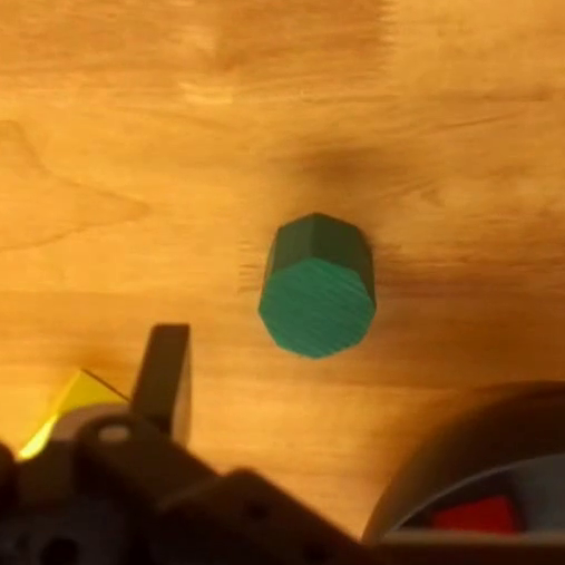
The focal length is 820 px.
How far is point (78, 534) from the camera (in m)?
0.11
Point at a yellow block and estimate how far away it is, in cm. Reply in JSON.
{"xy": [78, 391], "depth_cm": 33.5}
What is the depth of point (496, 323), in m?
0.31
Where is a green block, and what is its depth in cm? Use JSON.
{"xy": [317, 296], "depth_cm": 27.1}
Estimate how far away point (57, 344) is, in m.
0.34
